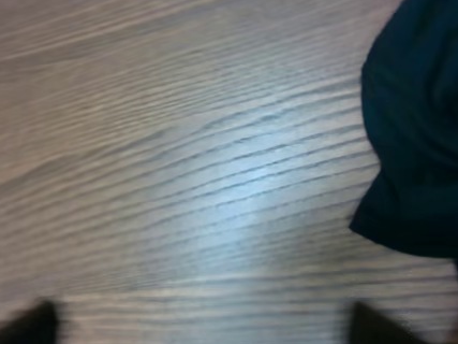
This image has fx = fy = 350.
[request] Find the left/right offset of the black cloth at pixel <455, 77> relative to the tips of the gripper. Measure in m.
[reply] 0.151 right
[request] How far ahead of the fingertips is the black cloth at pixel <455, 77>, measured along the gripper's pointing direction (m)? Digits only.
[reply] 0.145
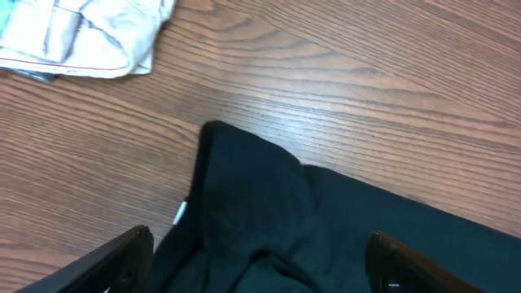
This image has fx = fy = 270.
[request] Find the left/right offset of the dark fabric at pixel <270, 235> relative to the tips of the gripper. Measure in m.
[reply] 0.010 right
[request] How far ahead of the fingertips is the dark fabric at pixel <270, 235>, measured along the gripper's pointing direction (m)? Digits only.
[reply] 0.137
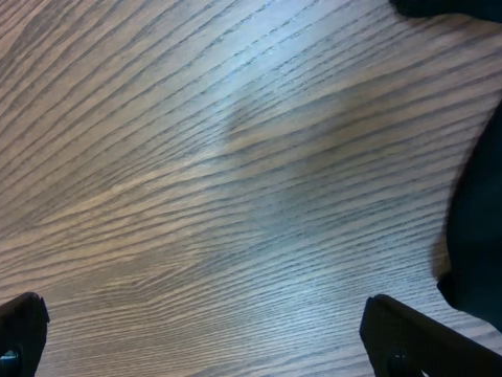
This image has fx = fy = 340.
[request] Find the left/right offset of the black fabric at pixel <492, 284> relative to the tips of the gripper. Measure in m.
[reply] 0.150 right
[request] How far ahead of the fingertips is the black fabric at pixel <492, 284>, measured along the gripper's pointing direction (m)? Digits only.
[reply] 0.068
